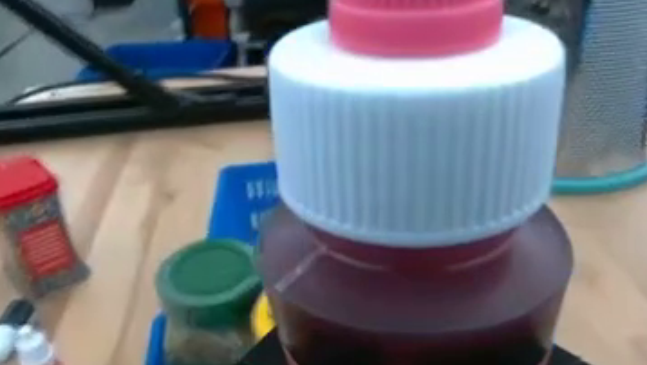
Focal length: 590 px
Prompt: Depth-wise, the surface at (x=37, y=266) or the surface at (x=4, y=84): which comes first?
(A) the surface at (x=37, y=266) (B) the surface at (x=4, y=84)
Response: (A) the surface at (x=37, y=266)

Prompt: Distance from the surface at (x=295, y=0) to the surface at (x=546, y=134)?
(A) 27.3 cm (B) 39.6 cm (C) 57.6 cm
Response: (C) 57.6 cm

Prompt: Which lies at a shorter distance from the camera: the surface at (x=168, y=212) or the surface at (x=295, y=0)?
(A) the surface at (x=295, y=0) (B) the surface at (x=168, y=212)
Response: (B) the surface at (x=168, y=212)

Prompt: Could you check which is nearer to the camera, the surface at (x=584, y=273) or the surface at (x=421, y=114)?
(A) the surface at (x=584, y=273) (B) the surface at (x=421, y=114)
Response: (B) the surface at (x=421, y=114)

